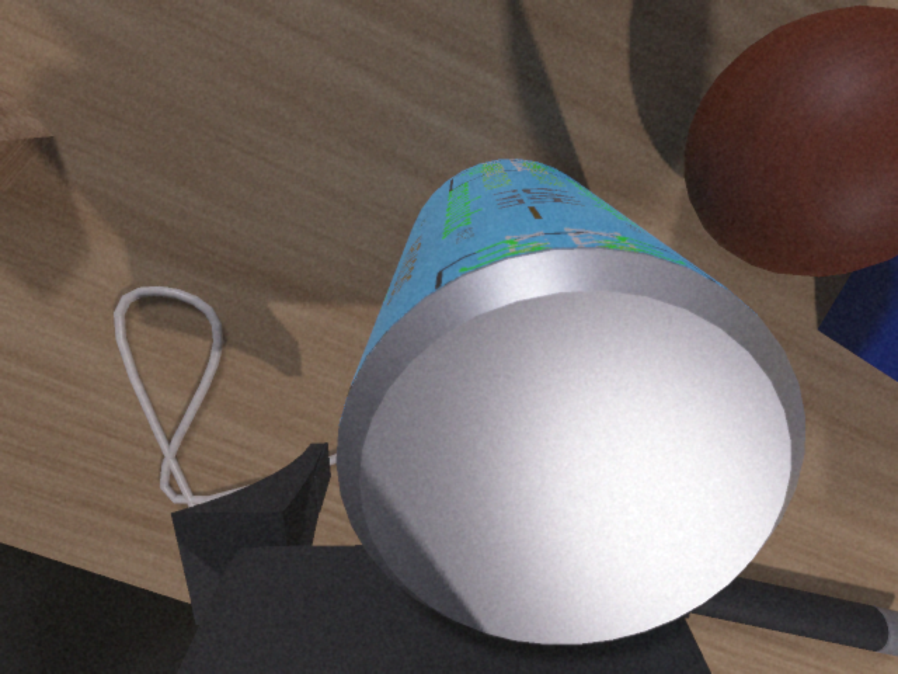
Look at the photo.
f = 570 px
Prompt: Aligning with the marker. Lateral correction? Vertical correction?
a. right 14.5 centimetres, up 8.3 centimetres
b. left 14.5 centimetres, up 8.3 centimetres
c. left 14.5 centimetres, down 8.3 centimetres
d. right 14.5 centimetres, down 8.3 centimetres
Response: d

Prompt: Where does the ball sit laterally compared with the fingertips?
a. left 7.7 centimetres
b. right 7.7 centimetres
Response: b

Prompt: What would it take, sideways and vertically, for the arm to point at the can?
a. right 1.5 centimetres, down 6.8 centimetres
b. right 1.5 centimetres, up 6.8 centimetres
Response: b

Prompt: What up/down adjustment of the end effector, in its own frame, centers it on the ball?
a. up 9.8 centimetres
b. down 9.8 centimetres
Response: a

